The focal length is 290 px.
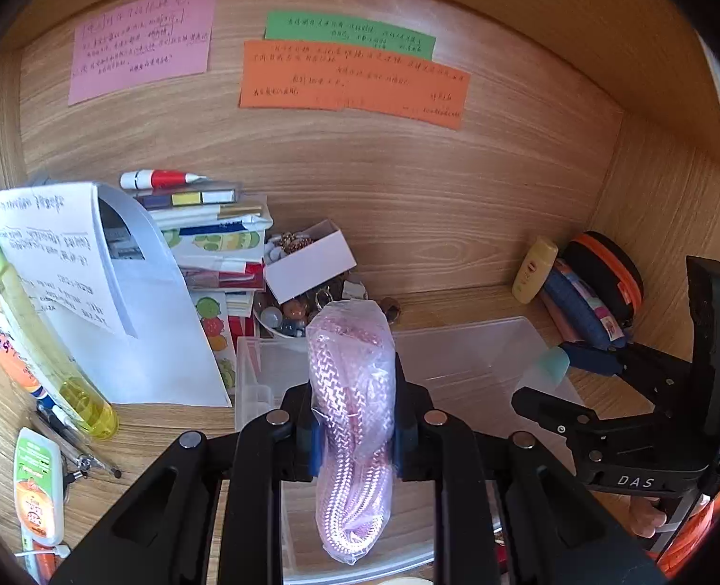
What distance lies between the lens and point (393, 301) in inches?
12.84

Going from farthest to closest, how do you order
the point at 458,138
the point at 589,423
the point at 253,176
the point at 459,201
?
the point at 459,201
the point at 458,138
the point at 253,176
the point at 589,423

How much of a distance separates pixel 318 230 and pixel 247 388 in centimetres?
16.3

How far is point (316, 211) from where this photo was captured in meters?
0.275

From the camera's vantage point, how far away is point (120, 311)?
0.272 ft

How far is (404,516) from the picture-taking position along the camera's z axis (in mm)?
170

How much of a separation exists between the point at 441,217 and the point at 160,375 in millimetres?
322

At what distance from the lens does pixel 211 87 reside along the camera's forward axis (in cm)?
17.1

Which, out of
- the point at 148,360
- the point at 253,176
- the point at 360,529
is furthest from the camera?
the point at 253,176

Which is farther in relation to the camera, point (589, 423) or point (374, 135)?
point (374, 135)

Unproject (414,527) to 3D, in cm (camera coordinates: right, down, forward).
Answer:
(4.1, 17.7, 16.3)

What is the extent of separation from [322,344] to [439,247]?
283mm

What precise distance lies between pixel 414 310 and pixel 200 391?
254 mm

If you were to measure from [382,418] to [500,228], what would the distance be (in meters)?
0.348

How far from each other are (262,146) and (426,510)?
0.329 metres

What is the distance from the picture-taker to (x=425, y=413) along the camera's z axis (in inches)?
3.13

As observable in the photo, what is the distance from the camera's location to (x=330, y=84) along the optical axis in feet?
0.649

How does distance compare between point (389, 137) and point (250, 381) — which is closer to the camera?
point (250, 381)

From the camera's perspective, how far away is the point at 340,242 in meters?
0.224

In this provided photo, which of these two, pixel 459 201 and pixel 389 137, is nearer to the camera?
pixel 389 137

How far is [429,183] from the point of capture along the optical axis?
0.286 metres

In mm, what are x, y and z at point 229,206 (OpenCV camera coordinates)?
(-94, -62, 188)

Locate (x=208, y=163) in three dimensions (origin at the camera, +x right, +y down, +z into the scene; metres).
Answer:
(-0.133, -0.114, 0.213)
